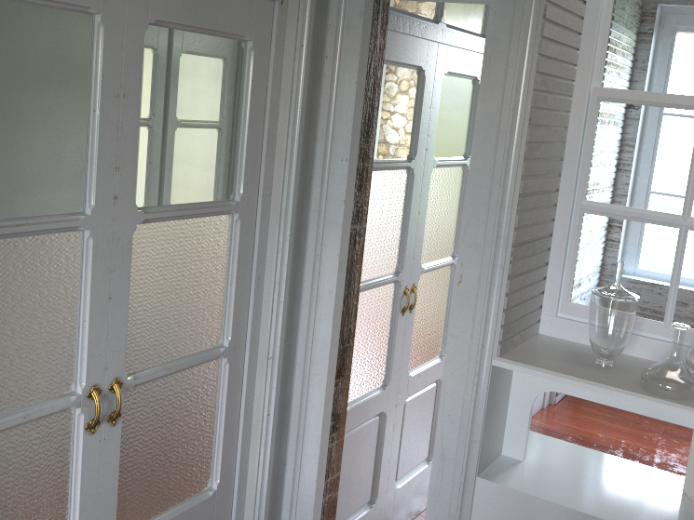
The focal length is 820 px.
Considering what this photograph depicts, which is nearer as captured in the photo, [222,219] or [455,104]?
[222,219]

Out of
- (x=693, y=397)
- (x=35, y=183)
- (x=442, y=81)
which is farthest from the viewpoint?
(x=442, y=81)

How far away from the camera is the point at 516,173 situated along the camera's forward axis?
212cm

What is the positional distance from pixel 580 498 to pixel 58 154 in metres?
1.58

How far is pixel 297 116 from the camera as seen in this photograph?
2301 mm

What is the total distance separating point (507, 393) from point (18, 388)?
4.29ft

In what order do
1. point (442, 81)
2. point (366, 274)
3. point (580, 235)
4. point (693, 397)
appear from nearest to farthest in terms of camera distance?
1. point (693, 397)
2. point (580, 235)
3. point (366, 274)
4. point (442, 81)

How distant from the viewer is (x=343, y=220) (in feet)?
7.92

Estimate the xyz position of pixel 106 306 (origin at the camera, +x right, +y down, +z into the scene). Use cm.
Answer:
(-55, 11, 193)

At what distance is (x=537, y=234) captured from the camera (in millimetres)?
2305

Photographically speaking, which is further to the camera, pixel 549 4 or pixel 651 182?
pixel 651 182

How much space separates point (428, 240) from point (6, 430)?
1.95 m

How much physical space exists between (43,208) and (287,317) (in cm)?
90

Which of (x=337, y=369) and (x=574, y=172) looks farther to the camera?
(x=337, y=369)

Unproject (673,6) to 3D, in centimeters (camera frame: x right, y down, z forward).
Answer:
(89, -69, 219)

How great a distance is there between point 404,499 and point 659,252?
71.6 inches

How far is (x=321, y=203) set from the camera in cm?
243

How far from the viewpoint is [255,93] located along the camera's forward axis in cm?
223

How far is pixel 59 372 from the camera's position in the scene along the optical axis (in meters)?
1.87

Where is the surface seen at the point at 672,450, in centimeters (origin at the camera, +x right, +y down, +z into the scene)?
(191, 112, 478)

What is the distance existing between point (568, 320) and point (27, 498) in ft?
4.95

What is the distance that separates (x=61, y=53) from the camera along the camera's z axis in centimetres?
170

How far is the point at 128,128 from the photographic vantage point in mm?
1874
